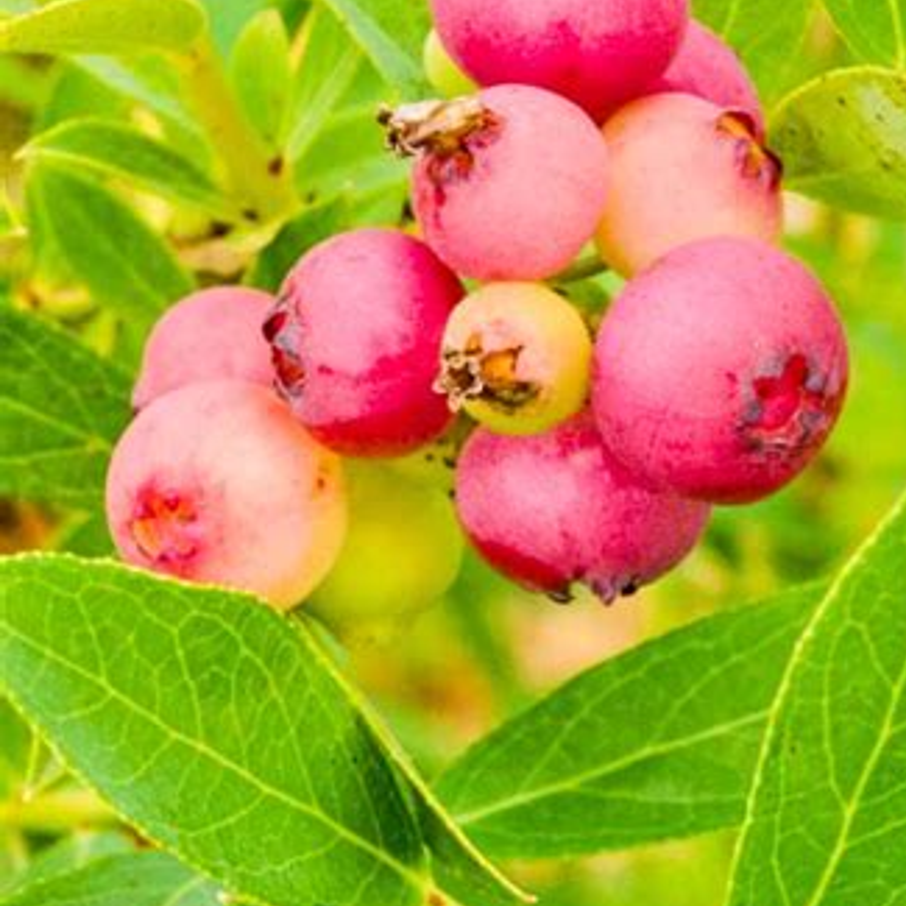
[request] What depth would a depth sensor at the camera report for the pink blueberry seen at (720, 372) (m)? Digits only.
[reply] 0.196
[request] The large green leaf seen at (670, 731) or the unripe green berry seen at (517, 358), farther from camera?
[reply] large green leaf
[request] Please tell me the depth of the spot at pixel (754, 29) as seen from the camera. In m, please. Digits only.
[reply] 0.247
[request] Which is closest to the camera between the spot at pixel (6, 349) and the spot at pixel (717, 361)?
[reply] spot at pixel (717, 361)
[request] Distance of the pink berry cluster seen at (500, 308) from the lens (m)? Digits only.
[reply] 0.201
